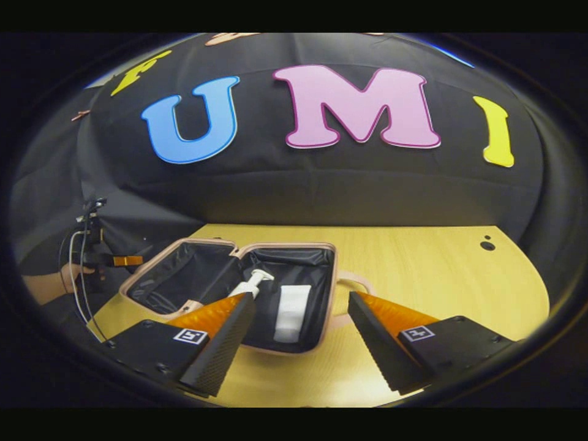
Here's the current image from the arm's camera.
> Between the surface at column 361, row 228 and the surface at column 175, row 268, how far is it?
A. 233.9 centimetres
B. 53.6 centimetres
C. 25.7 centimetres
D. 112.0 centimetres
B
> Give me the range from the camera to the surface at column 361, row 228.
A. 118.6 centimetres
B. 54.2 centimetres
B
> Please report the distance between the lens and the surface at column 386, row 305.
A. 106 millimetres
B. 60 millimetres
A
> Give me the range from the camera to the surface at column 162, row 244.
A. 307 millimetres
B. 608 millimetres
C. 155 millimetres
B
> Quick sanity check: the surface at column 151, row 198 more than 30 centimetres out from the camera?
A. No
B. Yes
B
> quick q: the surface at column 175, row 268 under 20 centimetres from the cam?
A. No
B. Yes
A
